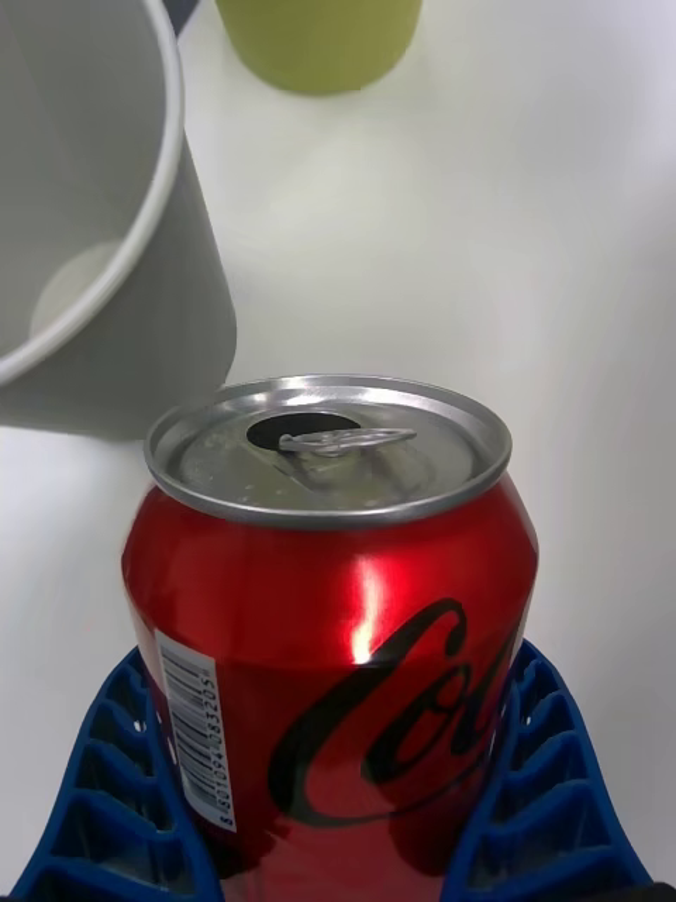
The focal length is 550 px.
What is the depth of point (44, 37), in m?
0.26
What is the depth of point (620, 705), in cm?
36.9
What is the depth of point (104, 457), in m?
0.39
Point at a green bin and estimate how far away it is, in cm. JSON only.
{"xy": [317, 38], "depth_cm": 38.0}
